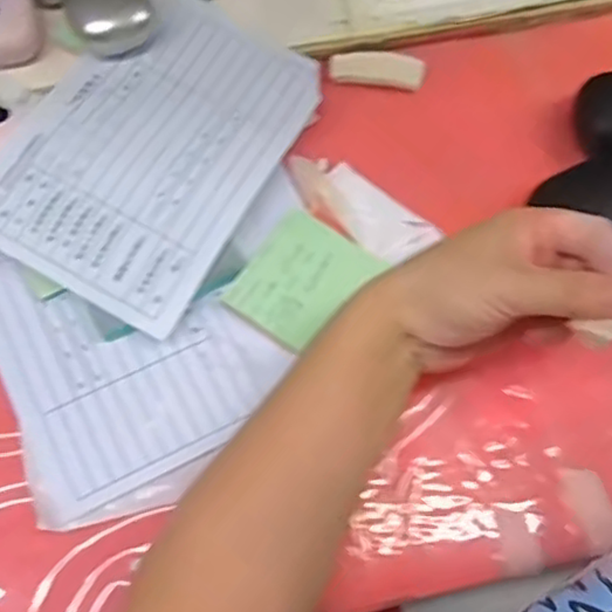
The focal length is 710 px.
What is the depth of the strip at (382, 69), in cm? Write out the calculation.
Edge pixels: (327, 63), (425, 74)
True size ≈ 6.6 cm
Apparent size = √((425 - 327)² + (74 - 63)²) = 99 px
Depth = focal length × true size / apparent size = 710 × 6.6 / 99 = 47.3 cm
